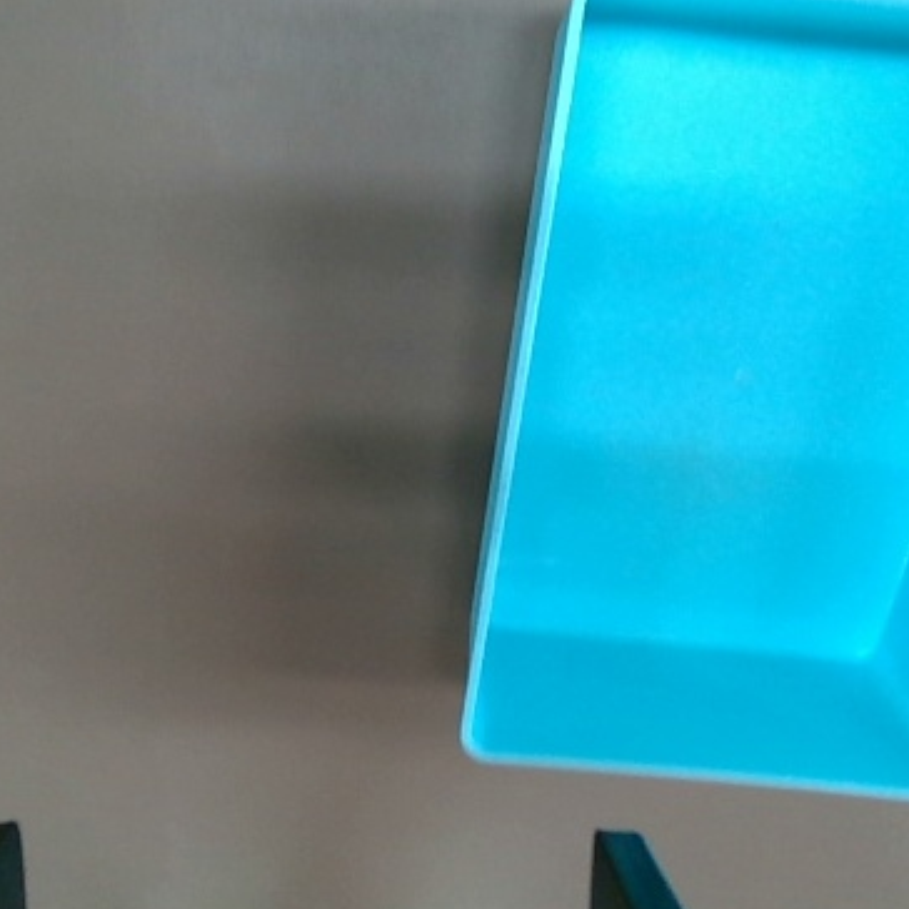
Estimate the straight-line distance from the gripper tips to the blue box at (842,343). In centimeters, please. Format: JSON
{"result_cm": 39.6}
